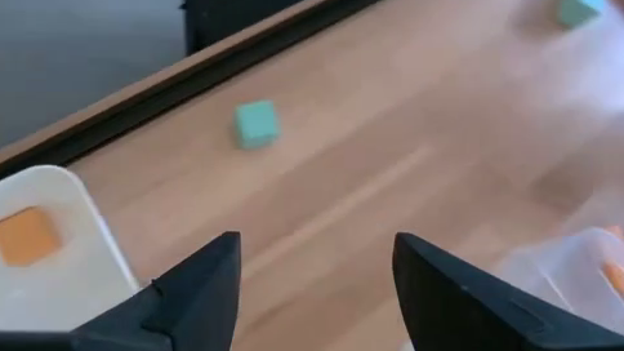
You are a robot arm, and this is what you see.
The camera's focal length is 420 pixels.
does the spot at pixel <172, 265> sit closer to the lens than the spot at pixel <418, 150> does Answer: Yes
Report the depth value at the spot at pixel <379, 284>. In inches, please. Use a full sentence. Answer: By my estimate, the spot at pixel <379, 284> is 14.5 inches from the camera.
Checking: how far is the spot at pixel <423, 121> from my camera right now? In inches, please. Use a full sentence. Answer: In camera coordinates, the spot at pixel <423, 121> has a depth of 16.8 inches.
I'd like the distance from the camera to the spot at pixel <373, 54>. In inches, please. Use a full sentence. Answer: The camera sees the spot at pixel <373, 54> at a depth of 17.0 inches.
